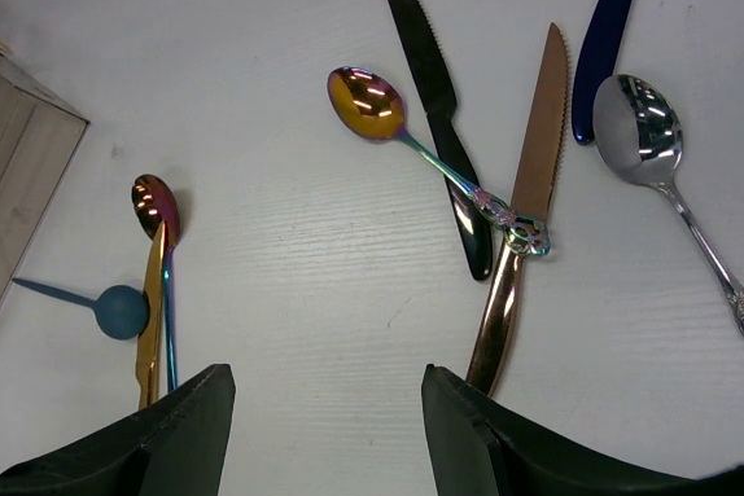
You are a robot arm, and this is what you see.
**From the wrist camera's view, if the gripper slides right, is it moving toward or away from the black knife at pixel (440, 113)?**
toward

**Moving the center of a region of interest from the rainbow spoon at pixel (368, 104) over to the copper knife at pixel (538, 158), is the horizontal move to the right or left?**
right

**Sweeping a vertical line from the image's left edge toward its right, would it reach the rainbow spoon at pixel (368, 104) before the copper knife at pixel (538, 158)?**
yes

